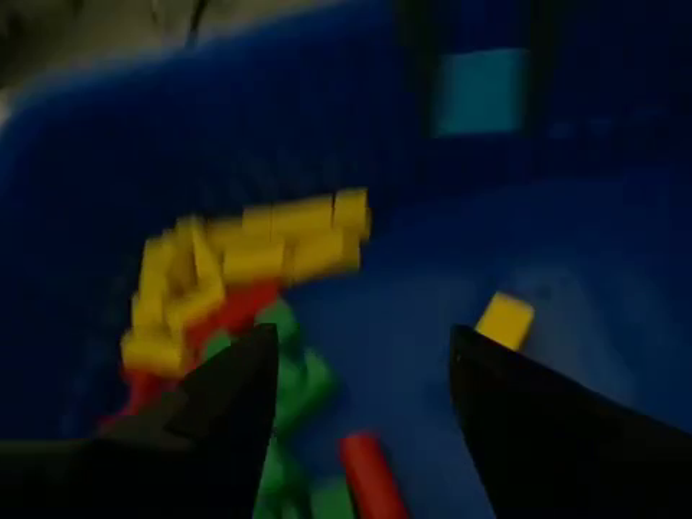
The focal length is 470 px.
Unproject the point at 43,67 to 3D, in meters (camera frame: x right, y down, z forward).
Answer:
(-1.737, -1.107, 2.593)

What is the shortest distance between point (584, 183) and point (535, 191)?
0.041 metres

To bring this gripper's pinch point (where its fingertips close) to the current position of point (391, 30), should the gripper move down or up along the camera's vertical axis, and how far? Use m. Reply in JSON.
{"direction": "up", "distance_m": 0.166}

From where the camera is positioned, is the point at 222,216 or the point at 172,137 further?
the point at 222,216

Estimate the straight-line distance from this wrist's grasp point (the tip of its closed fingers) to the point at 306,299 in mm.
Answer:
328

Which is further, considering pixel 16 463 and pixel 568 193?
pixel 568 193

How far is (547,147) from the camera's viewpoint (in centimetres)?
38.1

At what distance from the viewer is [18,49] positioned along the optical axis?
2.847 meters

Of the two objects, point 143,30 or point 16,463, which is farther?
point 143,30

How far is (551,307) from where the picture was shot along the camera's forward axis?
37.2cm

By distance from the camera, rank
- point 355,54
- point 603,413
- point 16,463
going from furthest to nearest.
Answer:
point 355,54, point 603,413, point 16,463

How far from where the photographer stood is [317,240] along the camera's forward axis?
0.437m

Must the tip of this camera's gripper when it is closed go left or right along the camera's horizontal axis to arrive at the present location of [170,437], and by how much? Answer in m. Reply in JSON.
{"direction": "left", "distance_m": 0.027}

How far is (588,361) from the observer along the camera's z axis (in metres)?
0.344

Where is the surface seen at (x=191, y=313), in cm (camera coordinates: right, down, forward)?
(-14.3, 5.0, 42.3)

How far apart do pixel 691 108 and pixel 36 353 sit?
538 mm

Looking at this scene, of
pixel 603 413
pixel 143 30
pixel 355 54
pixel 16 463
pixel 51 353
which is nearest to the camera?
pixel 16 463

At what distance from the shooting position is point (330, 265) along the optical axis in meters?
0.431

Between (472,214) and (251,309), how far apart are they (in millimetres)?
218

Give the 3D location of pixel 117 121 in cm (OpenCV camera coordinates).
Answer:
(-18.0, -10.9, 36.0)

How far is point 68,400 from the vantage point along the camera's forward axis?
0.393 metres

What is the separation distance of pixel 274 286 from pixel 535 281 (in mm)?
225

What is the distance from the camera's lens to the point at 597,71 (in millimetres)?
329

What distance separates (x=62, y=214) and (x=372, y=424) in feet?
1.083

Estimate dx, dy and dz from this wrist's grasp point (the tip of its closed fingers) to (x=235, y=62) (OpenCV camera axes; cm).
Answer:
(-8.1, -15.5, 20.7)

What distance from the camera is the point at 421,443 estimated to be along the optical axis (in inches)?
13.55

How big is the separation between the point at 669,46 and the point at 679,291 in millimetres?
171
